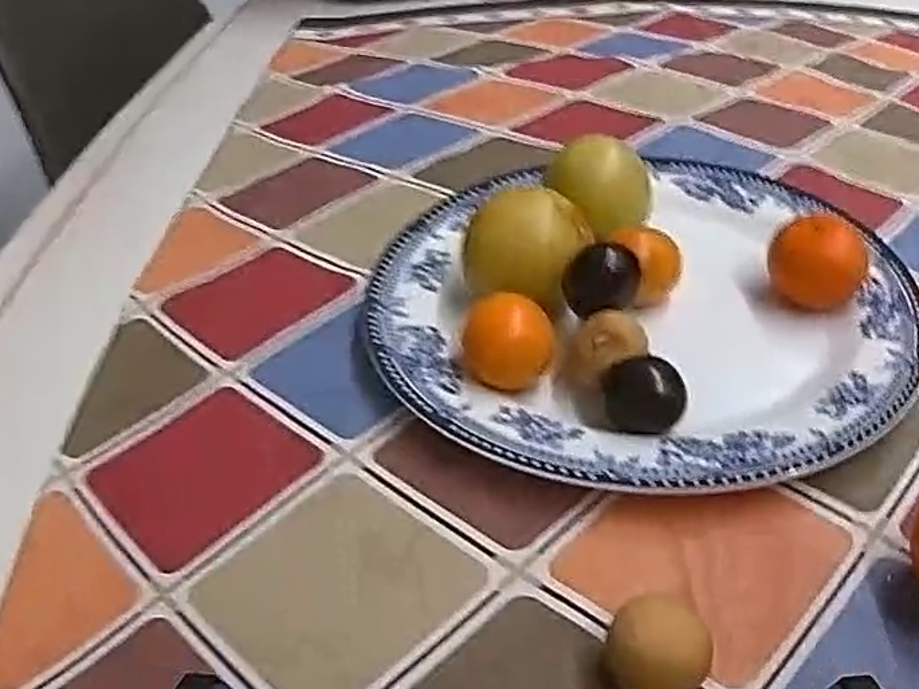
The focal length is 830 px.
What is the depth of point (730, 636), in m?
0.213
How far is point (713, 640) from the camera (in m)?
0.212
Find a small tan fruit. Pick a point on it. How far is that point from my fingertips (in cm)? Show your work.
Where the fingertips would meet: at (526, 679), depth ≈ 13.1 cm
Small tan fruit: at (659, 648), depth ≈ 18.7 cm
Forward = object depth - fingertip depth = 18.7 - 13.1 = 5.6 cm
Right of the fingertips ≈ 3.1 cm
Down from the fingertips ≈ 0.8 cm
Straight-line distance = √(forward² + right² + down²) = √(5.6² + 3.1² + 0.8²) = 6.5 cm
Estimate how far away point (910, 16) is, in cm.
67.2
